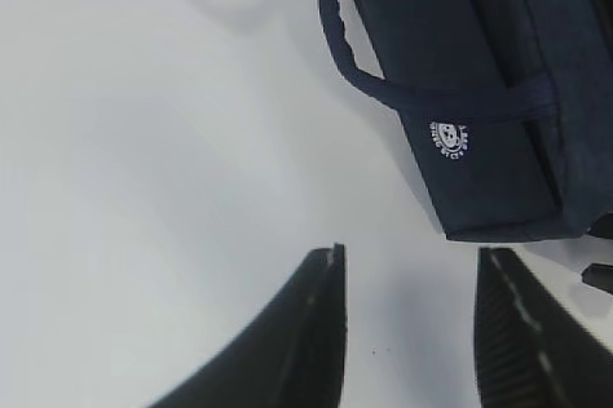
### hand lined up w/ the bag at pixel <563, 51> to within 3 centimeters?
No.

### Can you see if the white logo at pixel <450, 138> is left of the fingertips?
No.

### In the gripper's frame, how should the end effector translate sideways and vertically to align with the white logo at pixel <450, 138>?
It's 2.3 centimeters right and 5.3 centimeters down in the gripper's frame.

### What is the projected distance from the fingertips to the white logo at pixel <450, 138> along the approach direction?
Approx. 22.1 centimeters.

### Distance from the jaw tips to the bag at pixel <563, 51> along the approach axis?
It's 17.9 centimeters.

